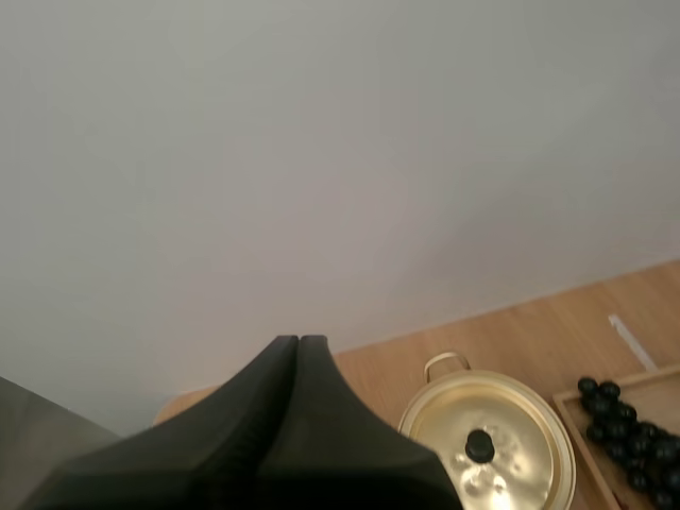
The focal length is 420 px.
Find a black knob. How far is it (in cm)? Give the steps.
Location: (480, 451)
Edge pixels: (480, 429), (480, 462)
Apparent size = 462 - 429 = 33 px
Real size ≈ 3.2 cm
Depth = focal length * real size / apparent size = 420 * 3.2 / 33 = 40.7 cm
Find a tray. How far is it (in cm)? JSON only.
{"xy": [652, 392], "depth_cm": 46.9}
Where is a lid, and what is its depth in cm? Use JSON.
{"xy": [499, 440], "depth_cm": 41.4}
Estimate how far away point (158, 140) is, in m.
0.34
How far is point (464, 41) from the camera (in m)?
0.33
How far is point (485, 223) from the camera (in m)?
0.48
